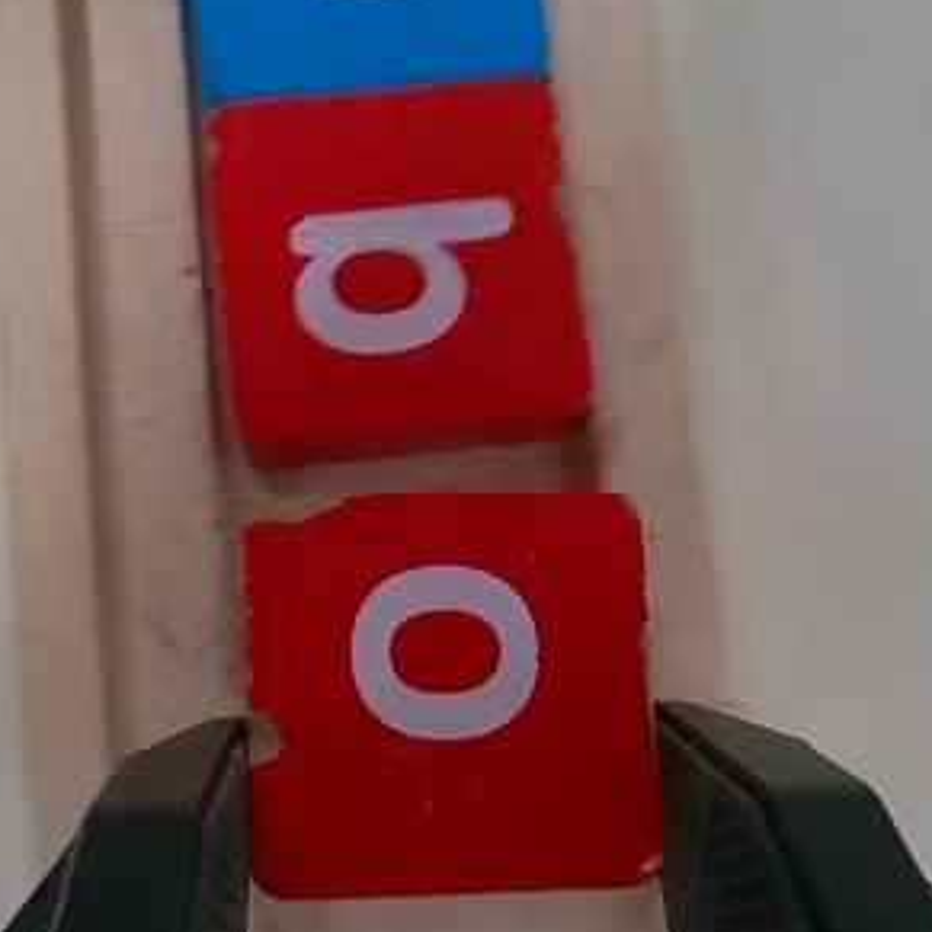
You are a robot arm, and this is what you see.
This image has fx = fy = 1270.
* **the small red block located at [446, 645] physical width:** 0.030 m.
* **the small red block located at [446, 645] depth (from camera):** 0.097 m.
